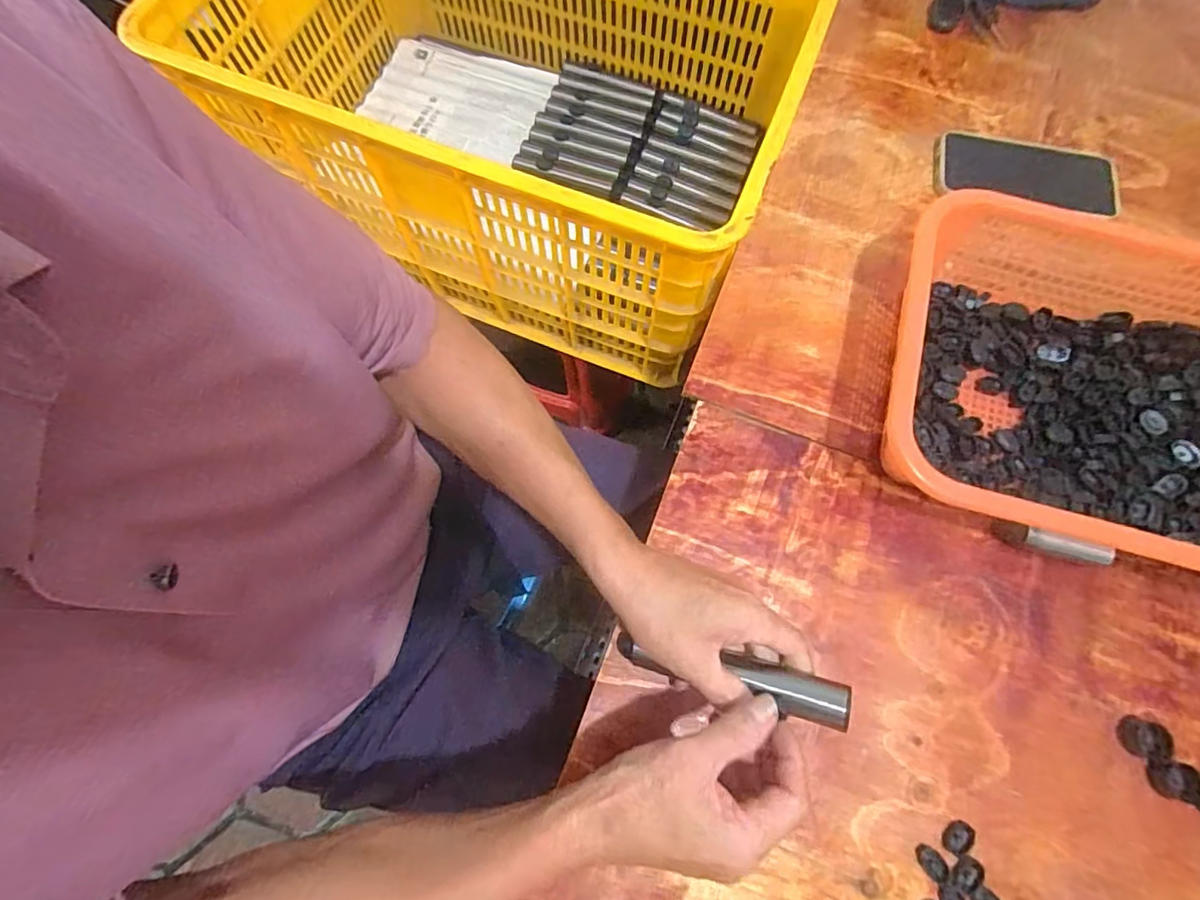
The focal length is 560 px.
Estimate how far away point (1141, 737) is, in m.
0.392
